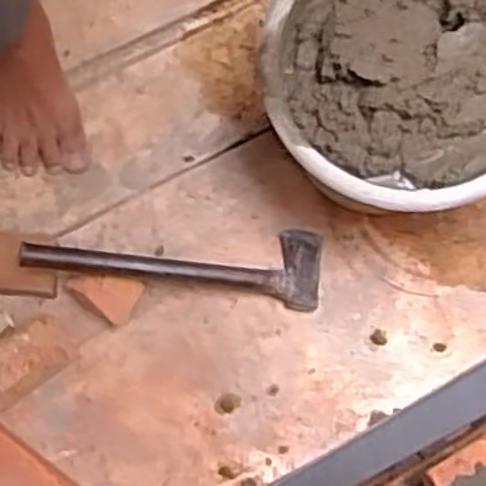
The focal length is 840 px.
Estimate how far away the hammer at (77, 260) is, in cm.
77.8
